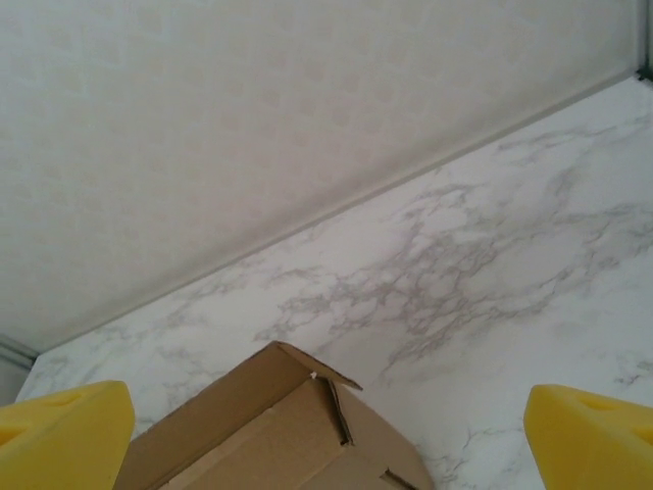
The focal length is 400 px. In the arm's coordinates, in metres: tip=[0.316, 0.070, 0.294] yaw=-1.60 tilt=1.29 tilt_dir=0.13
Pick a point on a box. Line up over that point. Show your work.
Box: at (280, 424)
Going straight down, the gripper lands: below the picture
Error right in the picture ≈ -0.099 m
Error up in the picture ≈ 0.059 m
Picture right, in the arm's axes = (cos(yaw), sin(yaw)) = (cos(-1.60), sin(-1.60)) = (-0.029, -1.000)
Picture up, in the arm's axes = (-sin(yaw), cos(yaw)) = (1.000, -0.029)
Move = error right · picture right + error up · picture up = -0.099 · (-0.029, -1.000) + 0.059 · (1.000, -0.029) = (0.062, 0.097) m
Target = tip + move = (0.316, 0.070) + (0.062, 0.097) = (0.378, 0.167) m
Length of the move = √(0.062² + 0.097²) = 0.115 m
Lined up already (within 0.02 m)? 0.115 ≥ 0.02, so no
